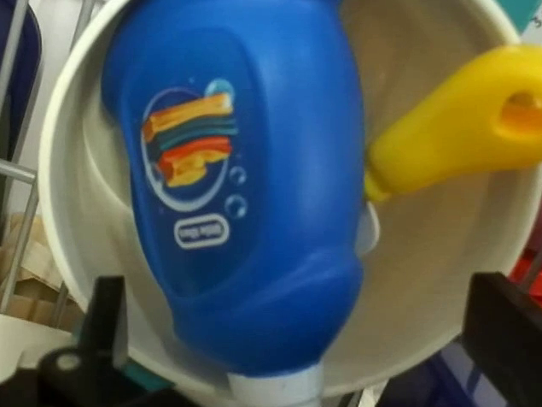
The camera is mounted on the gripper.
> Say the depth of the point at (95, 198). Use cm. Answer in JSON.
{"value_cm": 18.4}
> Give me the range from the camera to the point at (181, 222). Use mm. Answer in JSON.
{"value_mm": 152}
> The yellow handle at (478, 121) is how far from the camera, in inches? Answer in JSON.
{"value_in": 5.8}
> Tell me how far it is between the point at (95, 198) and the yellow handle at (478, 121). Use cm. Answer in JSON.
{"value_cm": 10.6}
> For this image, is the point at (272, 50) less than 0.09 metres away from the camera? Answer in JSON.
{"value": false}
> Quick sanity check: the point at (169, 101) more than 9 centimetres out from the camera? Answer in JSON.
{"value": true}
